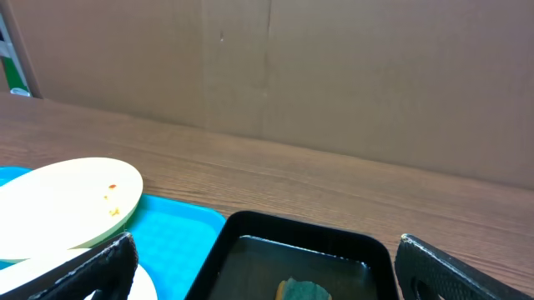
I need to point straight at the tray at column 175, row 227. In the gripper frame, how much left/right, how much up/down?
It's 0.119 meters left and 0.173 meters down in the gripper's frame.

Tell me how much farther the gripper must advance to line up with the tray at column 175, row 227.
Around 0.210 meters to go.

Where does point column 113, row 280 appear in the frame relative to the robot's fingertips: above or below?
Point column 113, row 280 appears below the robot's fingertips in the frame.

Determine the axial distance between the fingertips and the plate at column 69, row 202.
I'd say 0.237 meters.

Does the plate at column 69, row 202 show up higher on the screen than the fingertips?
Yes.

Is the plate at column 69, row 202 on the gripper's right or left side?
The answer is left.

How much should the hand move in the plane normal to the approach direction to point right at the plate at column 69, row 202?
Move 0.275 meters left and 0.154 meters down.

